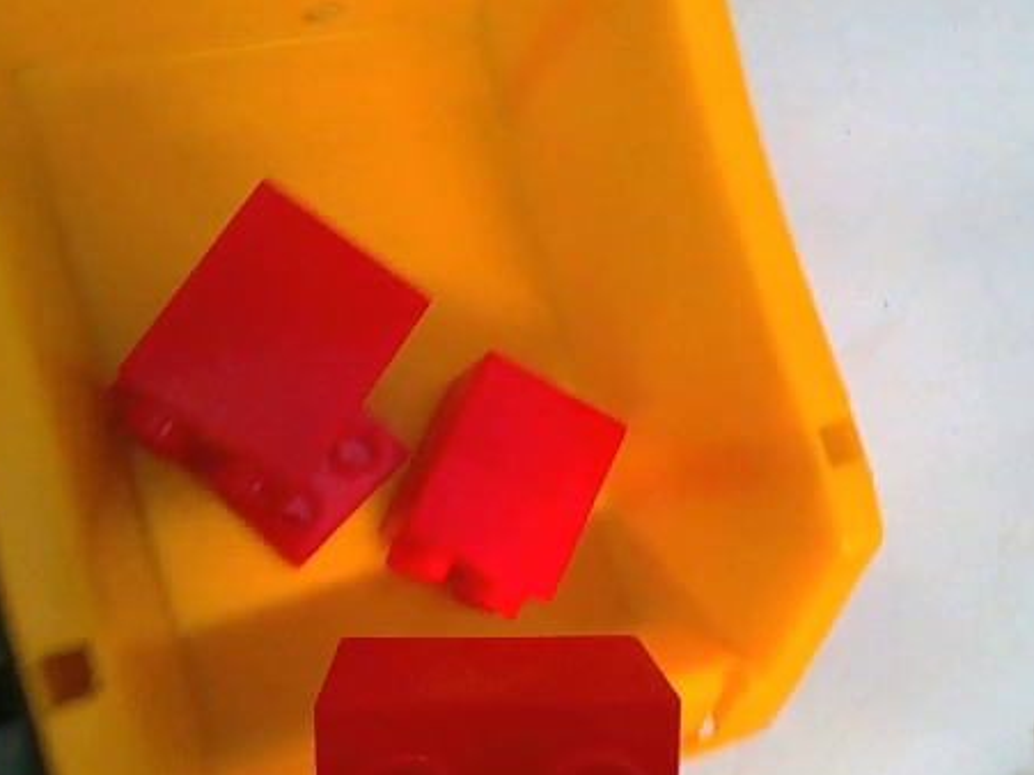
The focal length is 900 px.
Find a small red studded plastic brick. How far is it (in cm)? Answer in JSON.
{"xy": [487, 519], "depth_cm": 16.7}
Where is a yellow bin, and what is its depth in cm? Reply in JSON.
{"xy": [526, 129], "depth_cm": 19.7}
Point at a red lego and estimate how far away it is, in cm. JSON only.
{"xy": [496, 773], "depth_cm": 7.1}
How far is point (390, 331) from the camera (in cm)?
14.1
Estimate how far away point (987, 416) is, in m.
0.24
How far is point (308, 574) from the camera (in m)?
0.19
